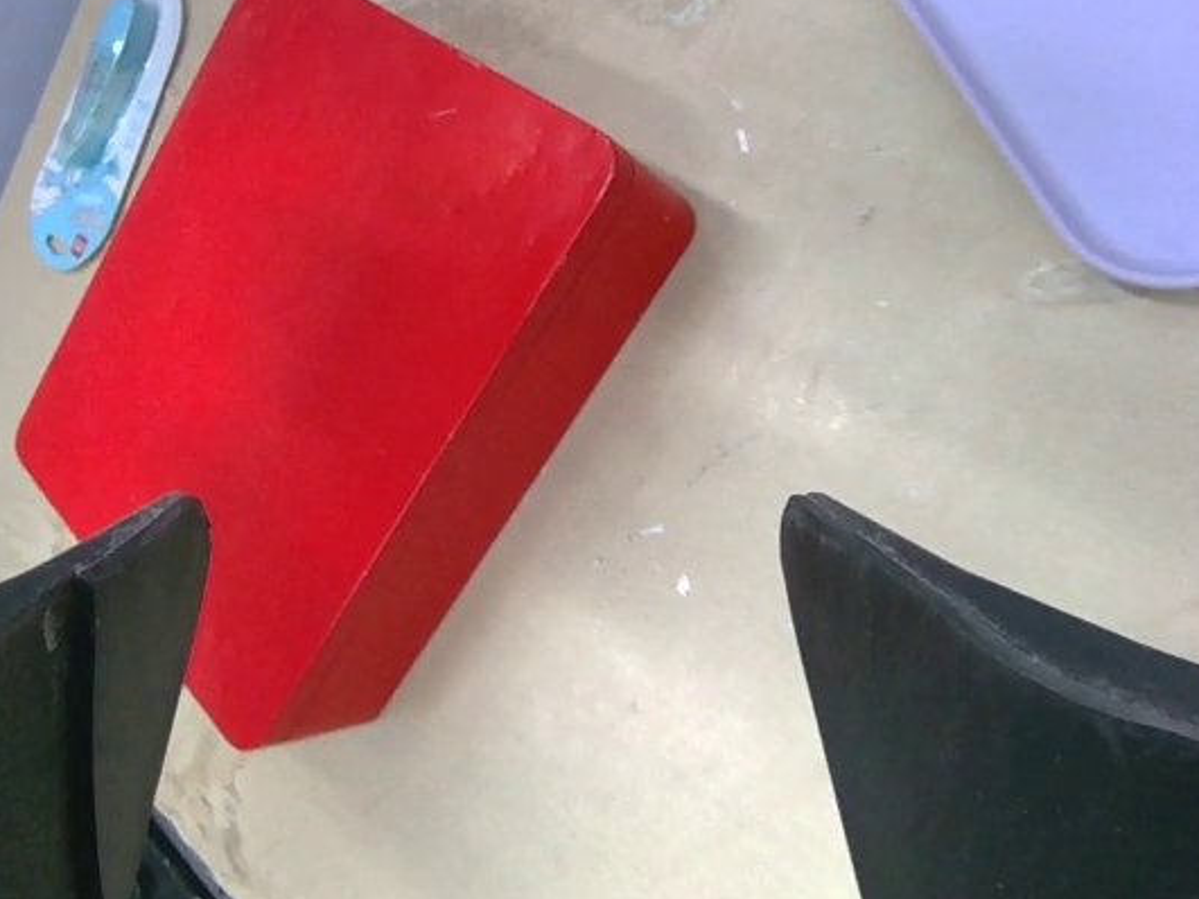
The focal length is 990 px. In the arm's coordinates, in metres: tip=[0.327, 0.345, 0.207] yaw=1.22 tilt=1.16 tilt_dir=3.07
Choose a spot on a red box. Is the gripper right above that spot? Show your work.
Red box: pixel (396, 249)
Going straight down, the gripper lands at: (831, 554)
Gap right in the picture: about -0.121 m
Gap up in the picture: about 0.103 m
Picture right, in the arm's axes = (cos(yaw), sin(yaw)) = (cos(1.22), sin(1.22)) = (0.344, 0.939)
Picture up, in the arm's axes = (-sin(yaw), cos(yaw)) = (-0.939, 0.344)
Move = gap right * picture right + gap up * picture up = -0.121 * (0.344, 0.939) + 0.103 * (-0.939, 0.344) = (-0.138, -0.078) m
Goal = tip + move = (0.327, 0.345) + (-0.138, -0.078) = (0.189, 0.267) m
Distance to move = sqrt((-0.138)^2 + (-0.078)^2) = 0.159 m
Lined up (within 0.02 m)? 0.159 >= 0.02, so no
